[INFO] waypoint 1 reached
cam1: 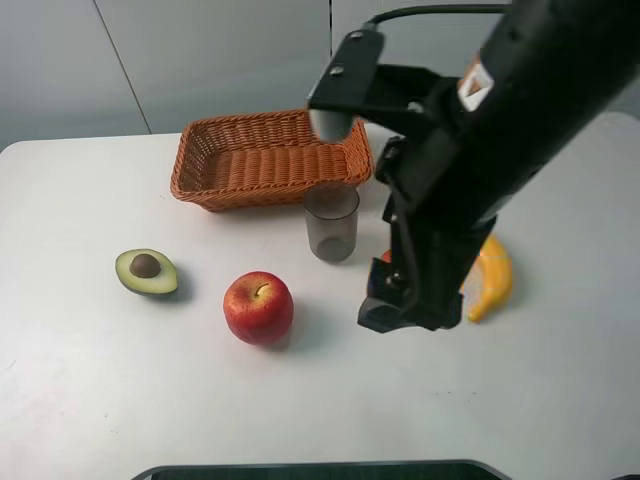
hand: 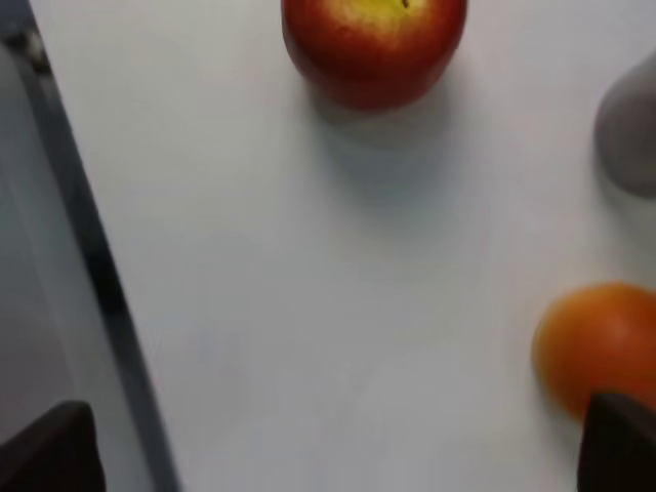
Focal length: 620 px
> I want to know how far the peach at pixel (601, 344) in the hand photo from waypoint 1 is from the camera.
27.2 centimeters, roughly.
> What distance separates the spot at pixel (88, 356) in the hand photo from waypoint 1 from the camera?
Depth: 32.5 centimeters.
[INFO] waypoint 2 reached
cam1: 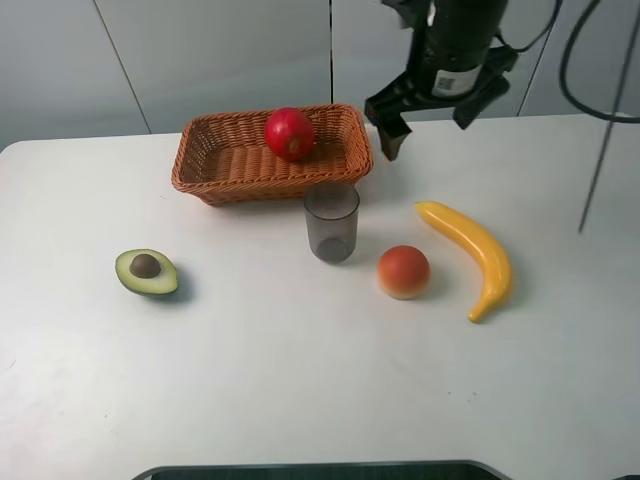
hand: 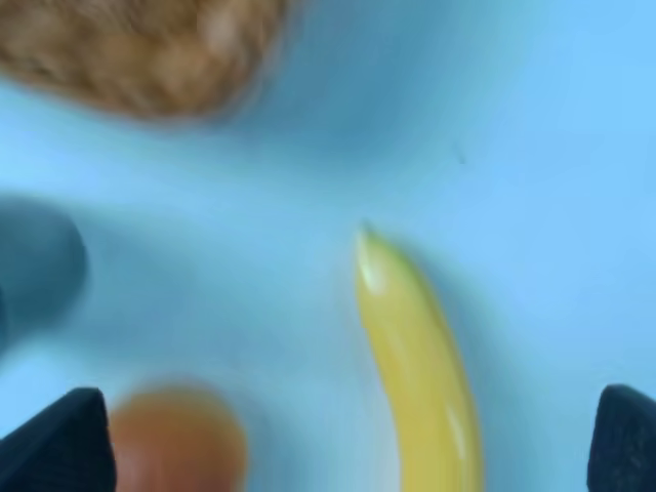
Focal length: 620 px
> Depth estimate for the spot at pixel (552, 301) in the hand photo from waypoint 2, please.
Maybe 31.1 centimeters.
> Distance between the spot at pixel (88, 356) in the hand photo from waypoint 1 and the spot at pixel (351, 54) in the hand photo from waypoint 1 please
20.5 centimeters
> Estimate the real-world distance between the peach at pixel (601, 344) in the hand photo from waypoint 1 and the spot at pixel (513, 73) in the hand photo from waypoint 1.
Estimated: 13.5 centimeters.
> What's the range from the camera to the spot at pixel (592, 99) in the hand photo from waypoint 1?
The depth is 30.5 centimeters.
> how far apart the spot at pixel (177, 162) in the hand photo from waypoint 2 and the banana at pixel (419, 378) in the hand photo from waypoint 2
Best guess: 14.6 centimeters.
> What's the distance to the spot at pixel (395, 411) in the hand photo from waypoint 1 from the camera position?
32.2 centimeters from the camera.
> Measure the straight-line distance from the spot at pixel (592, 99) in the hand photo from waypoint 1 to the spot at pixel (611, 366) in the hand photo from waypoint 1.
Around 12.7 centimeters.
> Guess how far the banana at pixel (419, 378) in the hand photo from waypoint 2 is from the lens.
The camera is 27.7 centimeters from the banana at pixel (419, 378) in the hand photo from waypoint 2.
